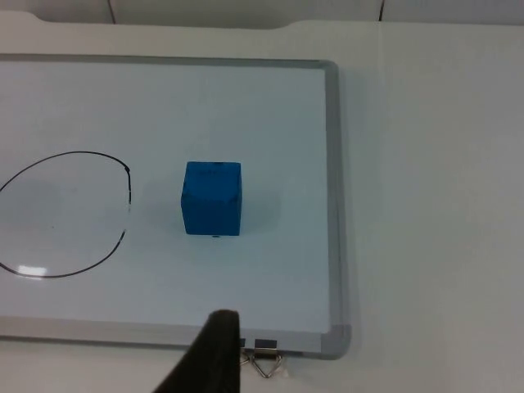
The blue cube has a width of 2.1 inches.
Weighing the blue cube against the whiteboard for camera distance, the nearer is the blue cube.
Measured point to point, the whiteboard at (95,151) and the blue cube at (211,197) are 7.4 inches apart.
